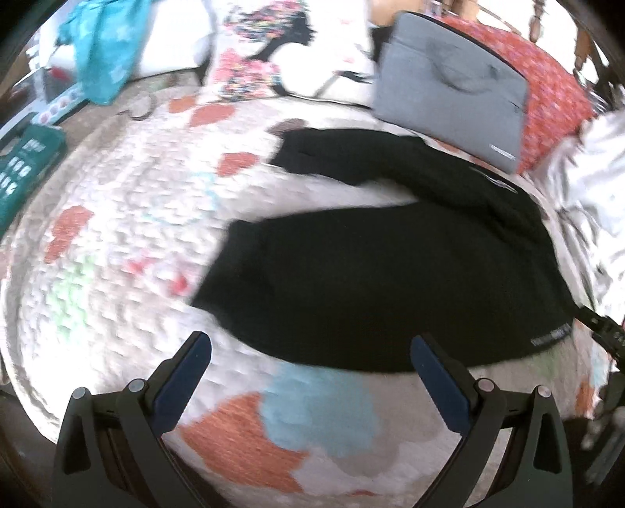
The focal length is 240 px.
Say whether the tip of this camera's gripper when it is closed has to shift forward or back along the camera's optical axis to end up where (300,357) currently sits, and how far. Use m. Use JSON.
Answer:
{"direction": "forward", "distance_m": 0.027}

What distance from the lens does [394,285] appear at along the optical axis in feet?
0.641

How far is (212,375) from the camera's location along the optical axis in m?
0.146

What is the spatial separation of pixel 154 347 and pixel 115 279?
0.269 ft

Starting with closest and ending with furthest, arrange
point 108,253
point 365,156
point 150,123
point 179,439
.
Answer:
point 179,439 → point 108,253 → point 365,156 → point 150,123

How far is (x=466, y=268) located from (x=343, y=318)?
0.477ft

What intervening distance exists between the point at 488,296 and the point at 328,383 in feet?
0.604

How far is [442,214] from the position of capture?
0.799 ft

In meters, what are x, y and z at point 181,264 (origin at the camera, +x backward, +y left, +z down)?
(-0.190, 0.115, 0.001)

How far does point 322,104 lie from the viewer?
1.315 ft

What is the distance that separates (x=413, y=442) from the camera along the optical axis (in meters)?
0.132

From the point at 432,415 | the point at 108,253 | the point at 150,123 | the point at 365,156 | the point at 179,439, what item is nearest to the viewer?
the point at 179,439

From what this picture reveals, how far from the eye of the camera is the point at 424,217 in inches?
9.39

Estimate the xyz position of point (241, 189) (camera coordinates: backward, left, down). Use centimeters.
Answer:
(-25.8, 8.0, -8.5)

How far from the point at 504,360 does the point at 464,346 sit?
6.2cm

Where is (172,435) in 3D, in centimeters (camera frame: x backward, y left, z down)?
(-11.7, 10.0, 12.4)

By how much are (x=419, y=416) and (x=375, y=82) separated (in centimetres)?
52.1

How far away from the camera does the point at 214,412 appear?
0.133 m

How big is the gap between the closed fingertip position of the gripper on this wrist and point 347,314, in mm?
56

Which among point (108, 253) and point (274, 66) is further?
point (274, 66)

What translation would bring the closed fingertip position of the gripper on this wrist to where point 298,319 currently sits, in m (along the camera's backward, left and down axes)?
(-0.042, 0.009, 0.007)

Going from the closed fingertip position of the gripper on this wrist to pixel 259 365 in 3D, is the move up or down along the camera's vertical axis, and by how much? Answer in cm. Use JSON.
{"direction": "down", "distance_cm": 3.7}

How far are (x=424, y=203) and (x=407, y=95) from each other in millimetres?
285

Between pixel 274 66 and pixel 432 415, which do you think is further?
pixel 274 66

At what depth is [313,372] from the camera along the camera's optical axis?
158mm

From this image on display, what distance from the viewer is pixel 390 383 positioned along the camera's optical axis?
0.514 feet
